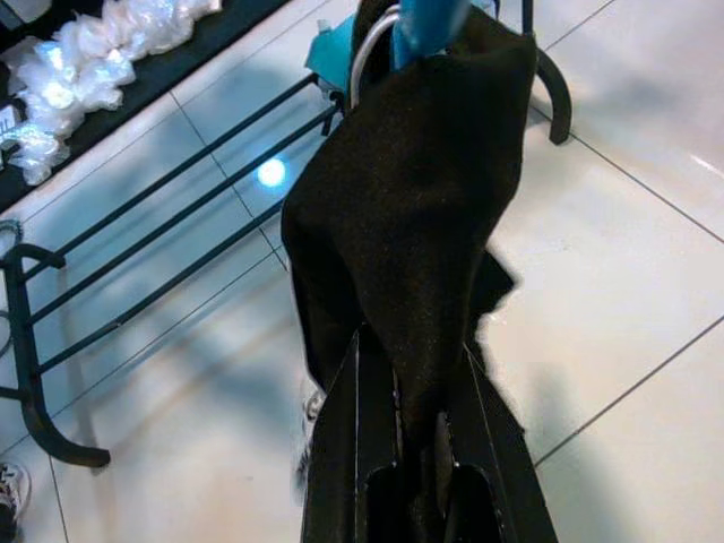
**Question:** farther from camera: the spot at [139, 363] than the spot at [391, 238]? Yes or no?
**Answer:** Yes.

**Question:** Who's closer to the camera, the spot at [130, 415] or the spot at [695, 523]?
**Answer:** The spot at [695, 523].

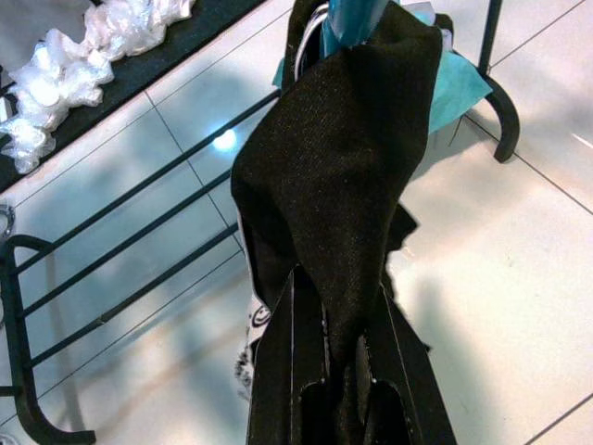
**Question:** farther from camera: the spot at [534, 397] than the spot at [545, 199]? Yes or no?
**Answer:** No.

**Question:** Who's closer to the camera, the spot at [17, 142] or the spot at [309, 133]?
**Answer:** The spot at [309, 133].

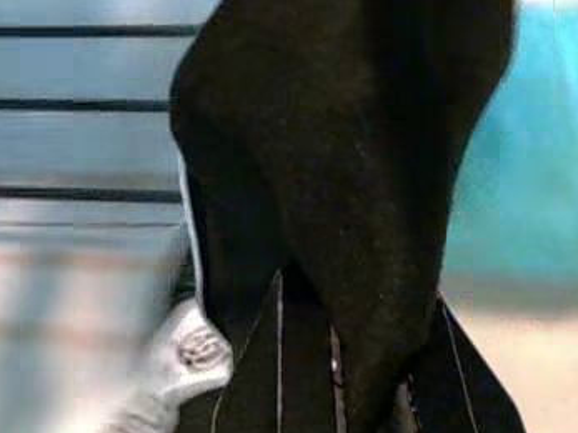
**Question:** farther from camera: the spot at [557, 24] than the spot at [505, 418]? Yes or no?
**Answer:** Yes.

